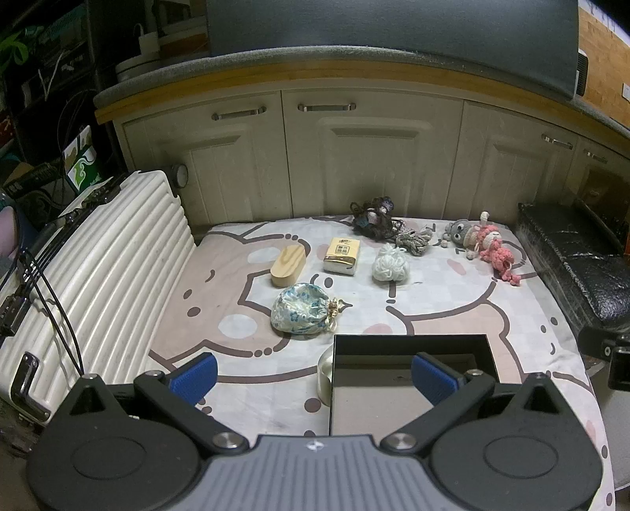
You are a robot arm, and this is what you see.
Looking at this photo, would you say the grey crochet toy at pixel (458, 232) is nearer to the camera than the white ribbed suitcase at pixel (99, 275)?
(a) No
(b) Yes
a
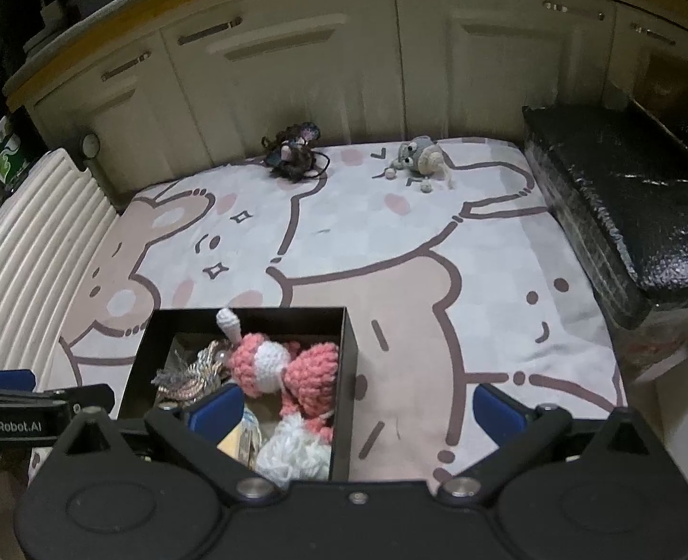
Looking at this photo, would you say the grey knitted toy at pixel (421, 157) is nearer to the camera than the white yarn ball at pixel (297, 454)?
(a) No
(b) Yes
a
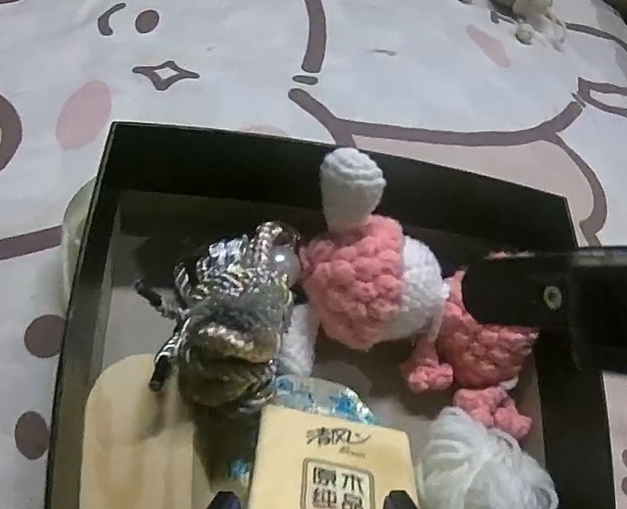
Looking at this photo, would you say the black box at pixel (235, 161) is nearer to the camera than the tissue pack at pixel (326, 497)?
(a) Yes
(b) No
b
